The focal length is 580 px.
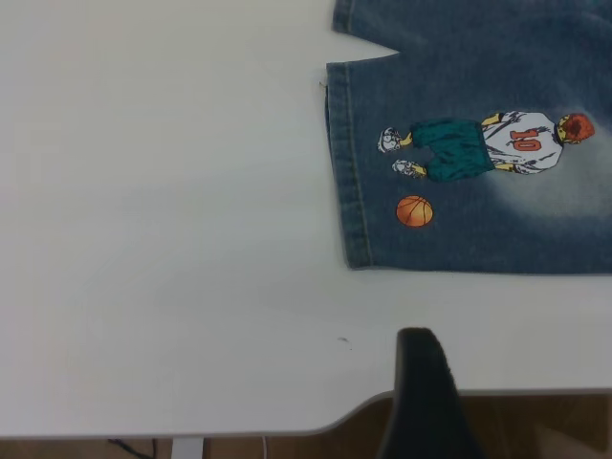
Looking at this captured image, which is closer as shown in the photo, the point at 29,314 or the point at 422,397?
the point at 422,397

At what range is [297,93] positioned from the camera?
1.711ft

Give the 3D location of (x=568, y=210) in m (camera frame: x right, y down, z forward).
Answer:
(0.186, -0.018, 0.431)

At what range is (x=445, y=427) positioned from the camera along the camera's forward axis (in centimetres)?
8.9

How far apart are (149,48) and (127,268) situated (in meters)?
0.232

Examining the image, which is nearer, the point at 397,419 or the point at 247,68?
the point at 397,419

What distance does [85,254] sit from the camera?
0.472 m

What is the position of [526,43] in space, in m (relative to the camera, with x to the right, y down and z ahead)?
(0.184, -0.166, 0.508)

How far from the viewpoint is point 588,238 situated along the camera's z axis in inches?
16.54

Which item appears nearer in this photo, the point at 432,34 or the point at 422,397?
the point at 422,397

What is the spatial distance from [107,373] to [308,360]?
0.145 metres

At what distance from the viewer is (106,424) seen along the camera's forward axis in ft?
1.324

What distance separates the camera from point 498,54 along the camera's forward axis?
1.662ft

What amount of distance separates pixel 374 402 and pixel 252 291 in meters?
0.120

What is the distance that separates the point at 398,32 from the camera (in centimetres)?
53.3

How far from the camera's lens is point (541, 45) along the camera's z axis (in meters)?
0.505

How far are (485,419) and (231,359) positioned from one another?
0.584 feet

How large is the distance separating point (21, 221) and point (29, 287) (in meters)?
0.064

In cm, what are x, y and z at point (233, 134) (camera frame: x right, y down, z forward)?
(-6.9, -8.9, 51.1)

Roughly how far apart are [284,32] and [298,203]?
0.609 feet

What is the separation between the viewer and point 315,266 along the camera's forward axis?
438mm
